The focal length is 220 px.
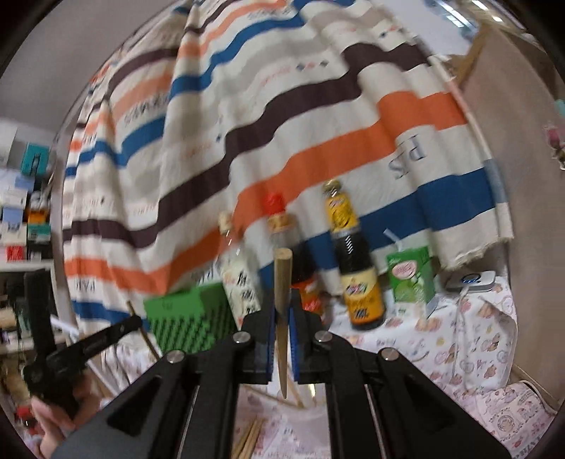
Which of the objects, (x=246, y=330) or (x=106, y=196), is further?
(x=106, y=196)

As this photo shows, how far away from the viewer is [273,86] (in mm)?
344

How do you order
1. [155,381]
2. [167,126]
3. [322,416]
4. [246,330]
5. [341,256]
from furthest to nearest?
1. [167,126]
2. [341,256]
3. [322,416]
4. [246,330]
5. [155,381]

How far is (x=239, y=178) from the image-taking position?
0.40 m

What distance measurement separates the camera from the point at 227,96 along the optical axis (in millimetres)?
398

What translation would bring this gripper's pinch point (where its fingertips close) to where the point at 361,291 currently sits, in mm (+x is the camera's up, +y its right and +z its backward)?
(-43, 119, -173)

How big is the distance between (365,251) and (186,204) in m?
0.36

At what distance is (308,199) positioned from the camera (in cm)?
35.9

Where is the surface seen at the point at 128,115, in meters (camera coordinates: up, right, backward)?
(0.344, -0.428, -0.418)

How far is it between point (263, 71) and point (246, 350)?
1.565ft

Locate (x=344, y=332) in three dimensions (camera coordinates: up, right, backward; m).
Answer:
(-0.156, 0.106, -0.326)

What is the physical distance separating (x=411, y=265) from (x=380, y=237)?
0.08 m

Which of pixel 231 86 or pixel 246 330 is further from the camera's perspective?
pixel 231 86

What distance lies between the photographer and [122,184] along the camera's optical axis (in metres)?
0.52

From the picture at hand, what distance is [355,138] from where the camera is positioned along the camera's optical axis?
13.06 inches

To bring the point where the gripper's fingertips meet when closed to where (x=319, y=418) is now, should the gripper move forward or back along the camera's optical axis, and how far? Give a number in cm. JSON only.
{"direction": "forward", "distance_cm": 7.0}

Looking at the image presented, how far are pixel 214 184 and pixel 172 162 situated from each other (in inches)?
4.35

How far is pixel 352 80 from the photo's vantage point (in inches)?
12.53

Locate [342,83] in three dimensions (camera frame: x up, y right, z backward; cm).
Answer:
(30.3, 11.9, -33.0)

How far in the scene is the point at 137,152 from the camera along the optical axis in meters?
0.45

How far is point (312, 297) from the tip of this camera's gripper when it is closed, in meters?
0.23

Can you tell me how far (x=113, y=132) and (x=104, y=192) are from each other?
0.24 metres

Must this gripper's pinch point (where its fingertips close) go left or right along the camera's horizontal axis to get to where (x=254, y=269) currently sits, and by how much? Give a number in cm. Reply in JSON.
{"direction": "left", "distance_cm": 4.9}

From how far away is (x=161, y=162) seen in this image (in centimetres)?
40.2

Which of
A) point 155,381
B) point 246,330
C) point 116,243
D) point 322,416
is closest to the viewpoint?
point 155,381

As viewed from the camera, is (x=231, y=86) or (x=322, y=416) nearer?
(x=322, y=416)

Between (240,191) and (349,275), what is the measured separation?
246 mm
